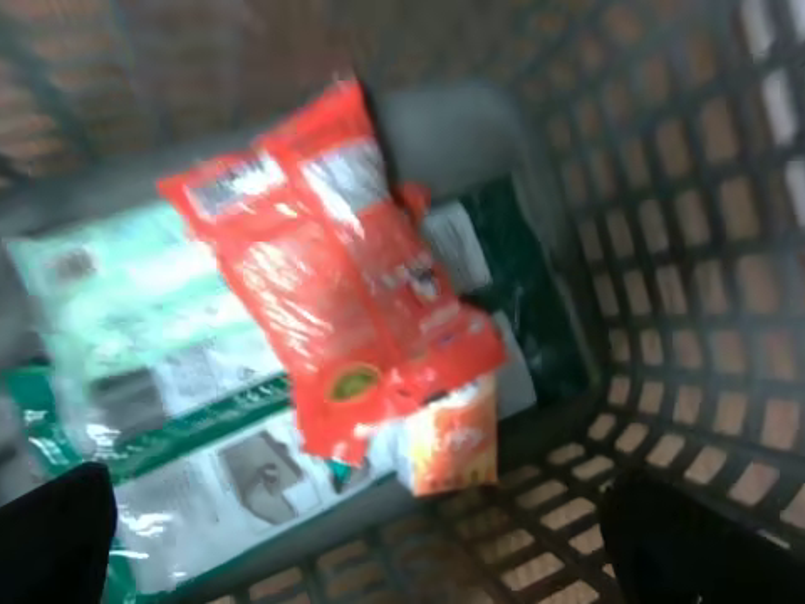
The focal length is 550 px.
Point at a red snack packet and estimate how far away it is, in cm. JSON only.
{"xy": [319, 286], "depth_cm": 25.7}
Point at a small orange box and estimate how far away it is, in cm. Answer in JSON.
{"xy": [450, 440], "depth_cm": 28.8}
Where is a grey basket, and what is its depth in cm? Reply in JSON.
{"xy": [753, 252], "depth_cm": 23.6}
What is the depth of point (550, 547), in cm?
24.9
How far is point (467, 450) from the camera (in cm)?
29.2
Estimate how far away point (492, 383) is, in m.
0.30
